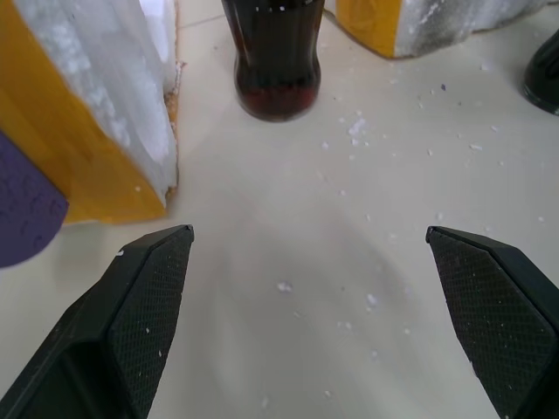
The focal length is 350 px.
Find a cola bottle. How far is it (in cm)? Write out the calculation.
Location: (271, 86)
Endpoints: (237, 60), (317, 60)
Span in the image = 317 - 237 = 80 px
Physical span ≈ 4.9 cm
Distance = focal length * physical span / span in the image = 350 * 4.9 / 80 = 21.4 cm
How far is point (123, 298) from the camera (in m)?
0.063
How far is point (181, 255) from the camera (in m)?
0.095
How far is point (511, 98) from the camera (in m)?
0.228
